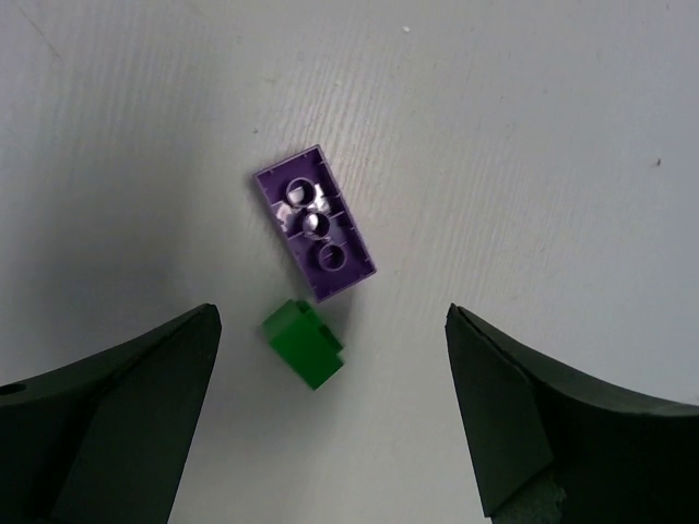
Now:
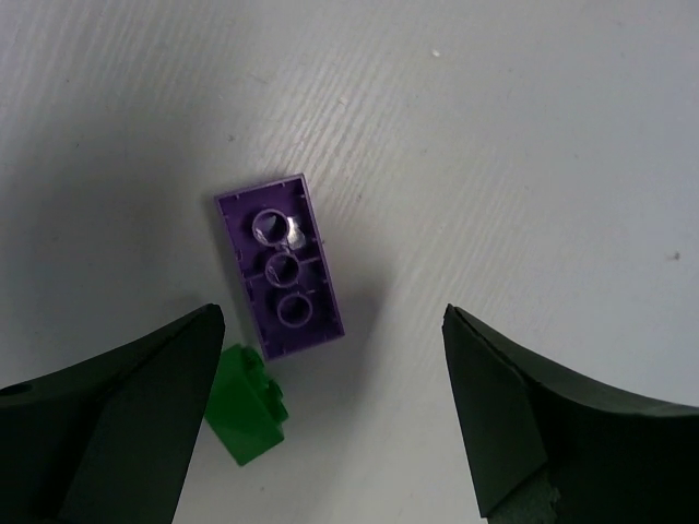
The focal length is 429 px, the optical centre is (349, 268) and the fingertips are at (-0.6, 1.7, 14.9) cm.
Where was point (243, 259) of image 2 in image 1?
[284, 222]
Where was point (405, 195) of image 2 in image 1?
[405, 152]
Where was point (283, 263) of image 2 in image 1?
[316, 220]
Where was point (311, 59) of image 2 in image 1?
[307, 55]
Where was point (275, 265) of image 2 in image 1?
[310, 223]
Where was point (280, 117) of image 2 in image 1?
[290, 106]
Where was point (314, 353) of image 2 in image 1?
[355, 288]
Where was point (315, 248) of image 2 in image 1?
[339, 204]
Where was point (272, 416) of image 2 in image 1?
[331, 346]
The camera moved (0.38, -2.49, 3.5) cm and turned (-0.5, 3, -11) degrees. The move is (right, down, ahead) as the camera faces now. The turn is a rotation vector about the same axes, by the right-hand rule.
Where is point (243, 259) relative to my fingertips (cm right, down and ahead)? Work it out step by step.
Match in image 1: (284, 222)
Lens distortion: small
With the camera's turn undone = (284, 222) rotated by (0.5, -3, 11) degrees = (271, 204)
Disparity in y = 204 - 259 = -55 px
Pixels from centre = 204 - 268 = -64 px
Depth = (focal length · move down - pixels from centre · move ahead) / disparity = (429 · (-2.49) - (-64) · 3.5) / (-55) = (-1068.21 - (-224)) / (-55) = -844.21 / (-55) = 15.3 cm
Right of the camera = (x - centre x) · depth / focal length = (243 - 349) · 15.3 / 429 = -3.8 cm
Down from the camera = (y - centre y) · depth / focal length = (259 - 268) · 15.3 / 429 = -0.3 cm
From the fingertips = (right, down, depth) - fingertips = (-3.8, -0.3, 15.3) - (-0.6, 1.7, 14.9) = (-3.2, -2.0, 0.4) cm
Between the fingers? no
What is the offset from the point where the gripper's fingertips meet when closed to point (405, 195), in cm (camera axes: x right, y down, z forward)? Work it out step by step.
Match in image 1: (405, 152)
Lens distortion: small
With the camera's turn undone = (405, 152) rotated by (0.5, -3, 11) degrees = (404, 159)
Disparity in y = 159 - 195 = -36 px
Pixels from centre = 159 - 268 = -109 px
Depth = (focal length · move down - pixels from centre · move ahead) / disparity = (429 · (-2.49) - (-109) · 3.5) / (-36) = (-1068.21 - (-381.5)) / (-36) = -686.71 / (-36) = 19.1 cm
Right of the camera = (x - centre x) · depth / focal length = (405 - 349) · 19.1 / 429 = 2.5 cm
Down from the camera = (y - centre y) · depth / focal length = (195 - 268) · 19.1 / 429 = -3.3 cm
From the fingertips = (right, down, depth) - fingertips = (2.5, -3.3, 19.1) - (-0.6, 1.7, 14.9) = (3.1, -5.0, 4.2) cm
Between the fingers? no
